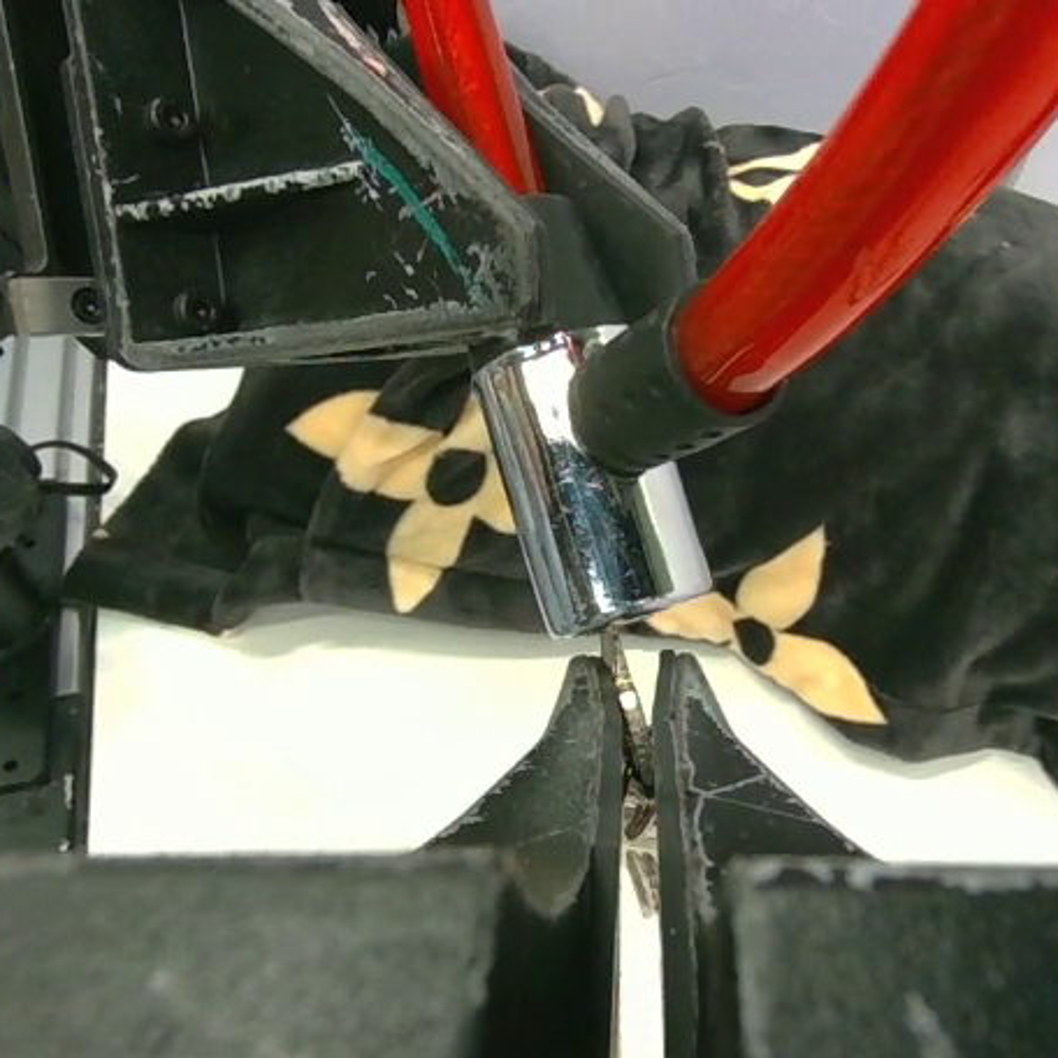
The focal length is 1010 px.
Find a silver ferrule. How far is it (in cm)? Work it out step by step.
Location: (616, 562)
Endpoints: (544, 341), (634, 619)
Span in the image = √((634 − 544)² + (619 − 341)²) = 292 px
Actual span ≈ 3.8 cm
Depth = focal length × actual span / span in the image = 1010 × 3.8 / 292 = 13.1 cm
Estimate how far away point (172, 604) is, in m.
0.554
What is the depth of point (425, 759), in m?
0.532
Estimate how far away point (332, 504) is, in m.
0.516
